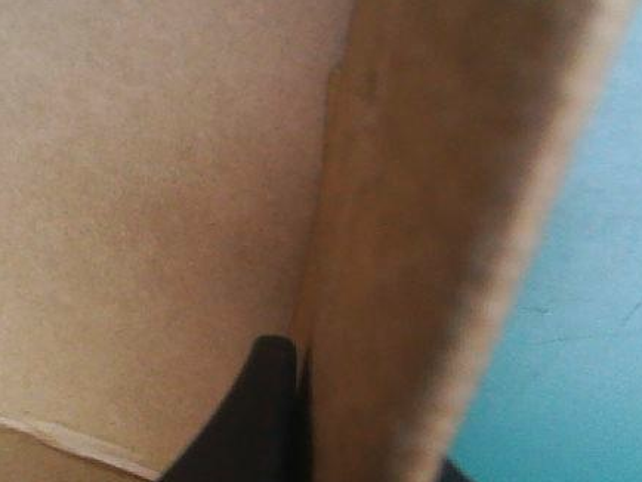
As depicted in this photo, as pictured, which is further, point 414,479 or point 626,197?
point 626,197

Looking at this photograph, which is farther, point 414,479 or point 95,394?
point 95,394

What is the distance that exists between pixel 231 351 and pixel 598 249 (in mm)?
106

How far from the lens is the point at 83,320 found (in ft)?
0.713

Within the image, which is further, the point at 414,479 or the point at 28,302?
the point at 28,302

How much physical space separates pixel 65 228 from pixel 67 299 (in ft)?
0.070

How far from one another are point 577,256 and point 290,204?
0.080m

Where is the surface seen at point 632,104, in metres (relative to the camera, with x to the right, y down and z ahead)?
(0.081, -0.036, 0.193)

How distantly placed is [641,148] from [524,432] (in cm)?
8.5

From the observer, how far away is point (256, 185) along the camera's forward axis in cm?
20.2

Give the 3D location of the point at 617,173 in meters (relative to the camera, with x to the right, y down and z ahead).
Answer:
(0.079, -0.018, 0.197)

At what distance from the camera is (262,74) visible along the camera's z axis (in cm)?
19.5

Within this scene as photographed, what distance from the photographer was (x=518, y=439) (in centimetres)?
21.5

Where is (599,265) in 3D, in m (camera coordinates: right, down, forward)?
(0.076, 0.006, 0.202)

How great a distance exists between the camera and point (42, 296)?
0.217m

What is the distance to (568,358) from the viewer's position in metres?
0.208

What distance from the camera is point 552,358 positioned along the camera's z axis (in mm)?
209

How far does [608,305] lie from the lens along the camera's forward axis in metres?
0.204

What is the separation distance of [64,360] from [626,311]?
0.530 feet

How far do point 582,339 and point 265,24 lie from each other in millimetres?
122

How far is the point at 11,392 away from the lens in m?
0.226
